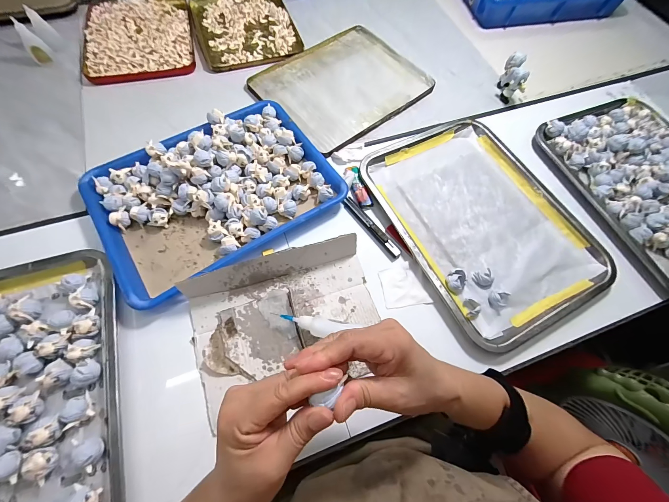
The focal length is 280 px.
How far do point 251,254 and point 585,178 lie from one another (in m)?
0.534

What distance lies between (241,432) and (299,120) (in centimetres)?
47.6

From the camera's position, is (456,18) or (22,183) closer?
(22,183)

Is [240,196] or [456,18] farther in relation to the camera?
[456,18]

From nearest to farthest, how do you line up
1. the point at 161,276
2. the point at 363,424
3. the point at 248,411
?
the point at 248,411
the point at 363,424
the point at 161,276

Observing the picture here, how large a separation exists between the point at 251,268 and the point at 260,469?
0.217 metres

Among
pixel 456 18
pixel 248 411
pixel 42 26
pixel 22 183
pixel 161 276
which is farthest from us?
pixel 456 18

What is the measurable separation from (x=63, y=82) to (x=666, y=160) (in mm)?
1018

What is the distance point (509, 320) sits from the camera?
373 mm

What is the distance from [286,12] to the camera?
1.990 ft

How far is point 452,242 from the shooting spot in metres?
0.422

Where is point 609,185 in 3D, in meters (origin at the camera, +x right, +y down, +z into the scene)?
(0.419, -0.101, 0.433)

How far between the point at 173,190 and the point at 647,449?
2.421 feet

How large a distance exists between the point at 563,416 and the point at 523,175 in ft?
1.133

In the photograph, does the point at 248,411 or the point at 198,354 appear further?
the point at 198,354

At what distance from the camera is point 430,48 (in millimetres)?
606

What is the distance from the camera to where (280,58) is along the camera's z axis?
1.825 ft

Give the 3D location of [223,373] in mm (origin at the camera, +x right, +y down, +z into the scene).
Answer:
(-133, 145, 338)

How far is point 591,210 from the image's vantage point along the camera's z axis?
42.1 centimetres

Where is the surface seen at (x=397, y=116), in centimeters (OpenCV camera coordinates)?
(11.6, -24.7, 52.0)

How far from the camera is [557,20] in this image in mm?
633

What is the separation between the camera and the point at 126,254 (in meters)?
0.380

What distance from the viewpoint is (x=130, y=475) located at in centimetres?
29.3
